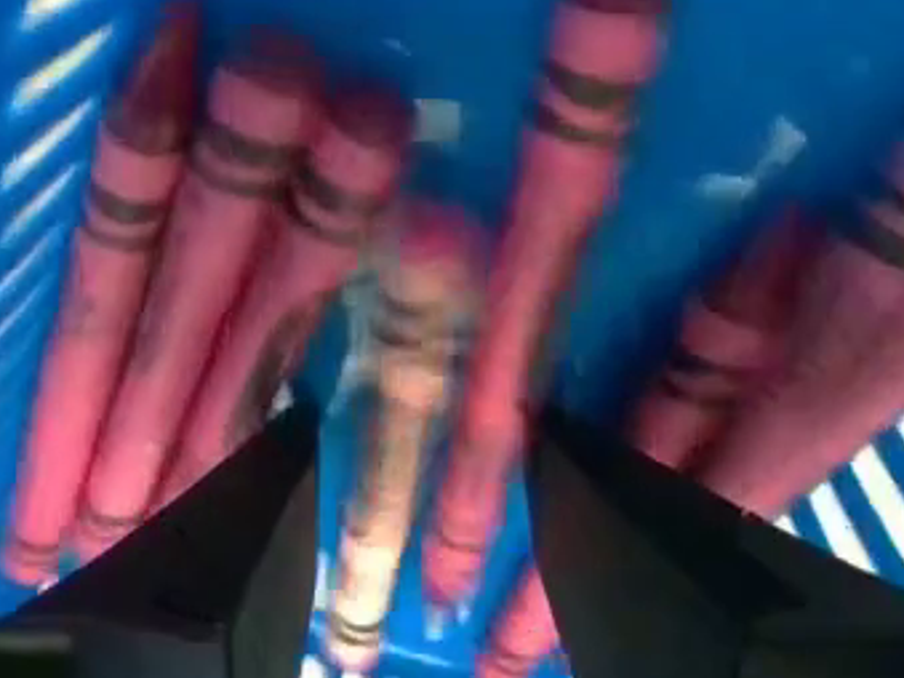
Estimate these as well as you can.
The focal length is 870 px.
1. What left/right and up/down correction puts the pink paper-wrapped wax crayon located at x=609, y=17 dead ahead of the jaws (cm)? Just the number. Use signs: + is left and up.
[-1.1, 5.2]
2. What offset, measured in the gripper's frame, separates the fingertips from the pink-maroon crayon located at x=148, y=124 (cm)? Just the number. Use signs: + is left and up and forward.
[3.0, 4.1, -1.4]
